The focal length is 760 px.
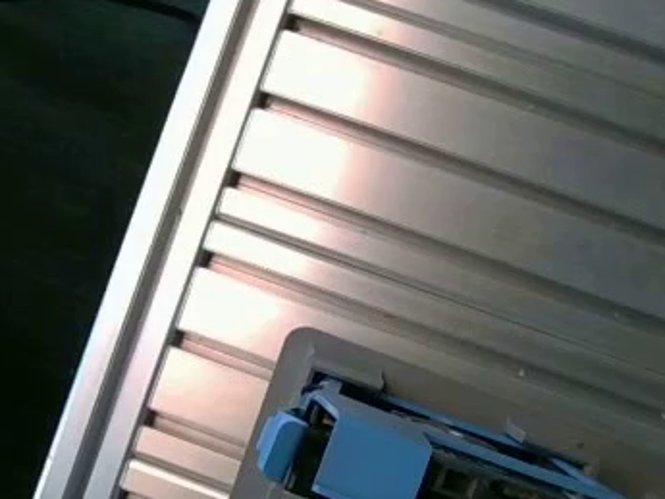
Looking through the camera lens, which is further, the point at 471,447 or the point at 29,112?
the point at 29,112

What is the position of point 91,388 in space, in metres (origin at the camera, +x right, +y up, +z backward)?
(-0.113, -0.065, -0.354)

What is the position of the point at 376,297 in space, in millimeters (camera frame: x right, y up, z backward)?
(21, -23, -355)

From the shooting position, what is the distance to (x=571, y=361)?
0.348 metres

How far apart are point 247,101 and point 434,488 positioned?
22.5 cm

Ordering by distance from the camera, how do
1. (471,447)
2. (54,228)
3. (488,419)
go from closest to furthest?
(471,447), (488,419), (54,228)

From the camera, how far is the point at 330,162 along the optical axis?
361 millimetres

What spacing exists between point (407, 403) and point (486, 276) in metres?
0.071

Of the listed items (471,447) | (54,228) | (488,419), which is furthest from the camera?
(54,228)

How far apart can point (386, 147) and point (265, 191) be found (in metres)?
0.061

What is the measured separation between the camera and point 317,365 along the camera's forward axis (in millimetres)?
322

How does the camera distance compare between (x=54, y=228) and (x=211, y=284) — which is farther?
(x=54, y=228)

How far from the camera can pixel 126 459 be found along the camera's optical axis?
0.354m

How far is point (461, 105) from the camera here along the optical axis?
0.360m

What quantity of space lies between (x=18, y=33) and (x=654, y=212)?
1.118 metres

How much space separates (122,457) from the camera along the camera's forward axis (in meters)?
0.351

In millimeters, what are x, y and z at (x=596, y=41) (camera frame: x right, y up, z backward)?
(123, 96, -359)

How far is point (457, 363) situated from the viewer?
1.149 ft

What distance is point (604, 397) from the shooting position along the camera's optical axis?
1.134 feet

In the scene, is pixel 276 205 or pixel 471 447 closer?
pixel 471 447

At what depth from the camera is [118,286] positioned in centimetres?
35.9

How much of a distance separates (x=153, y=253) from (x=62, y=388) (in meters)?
0.886

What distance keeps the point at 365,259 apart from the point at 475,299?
5.4cm
